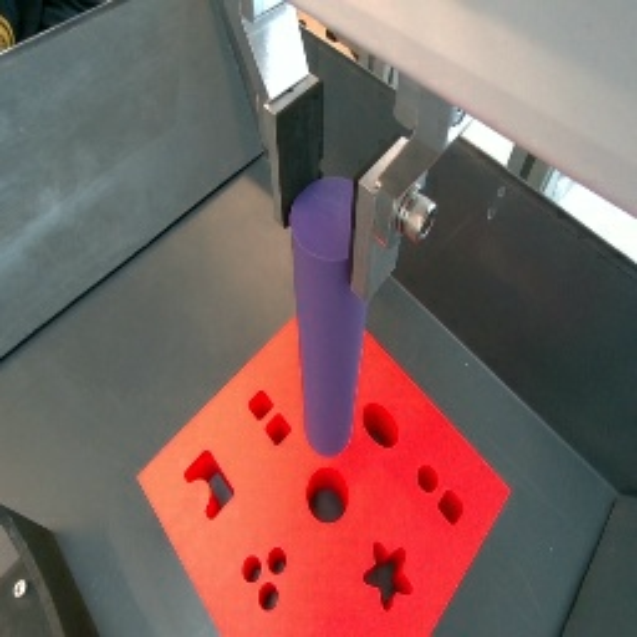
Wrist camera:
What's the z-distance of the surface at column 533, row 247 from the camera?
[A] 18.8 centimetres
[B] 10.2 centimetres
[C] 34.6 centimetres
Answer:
[C] 34.6 centimetres
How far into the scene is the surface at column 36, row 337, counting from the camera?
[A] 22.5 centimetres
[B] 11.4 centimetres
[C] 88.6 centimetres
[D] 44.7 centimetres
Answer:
[D] 44.7 centimetres
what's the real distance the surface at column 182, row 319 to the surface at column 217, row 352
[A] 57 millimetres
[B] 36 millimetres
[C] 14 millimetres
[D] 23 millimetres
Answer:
[A] 57 millimetres
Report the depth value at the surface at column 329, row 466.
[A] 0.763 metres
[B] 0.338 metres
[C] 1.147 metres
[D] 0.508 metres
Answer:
[B] 0.338 metres
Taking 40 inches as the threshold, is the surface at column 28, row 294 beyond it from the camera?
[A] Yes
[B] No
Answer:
[B] No
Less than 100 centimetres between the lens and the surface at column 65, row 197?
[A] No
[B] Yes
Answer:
[B] Yes
